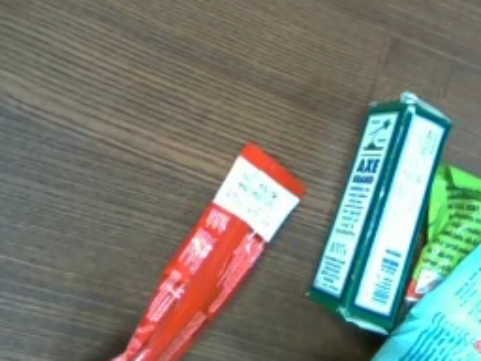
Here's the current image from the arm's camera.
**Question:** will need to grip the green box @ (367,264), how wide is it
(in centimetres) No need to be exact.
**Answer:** 4 centimetres

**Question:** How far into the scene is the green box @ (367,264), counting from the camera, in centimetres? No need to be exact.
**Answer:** Approximately 25 centimetres.

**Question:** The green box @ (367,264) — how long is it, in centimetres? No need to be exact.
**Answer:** Best guess, 10 centimetres.

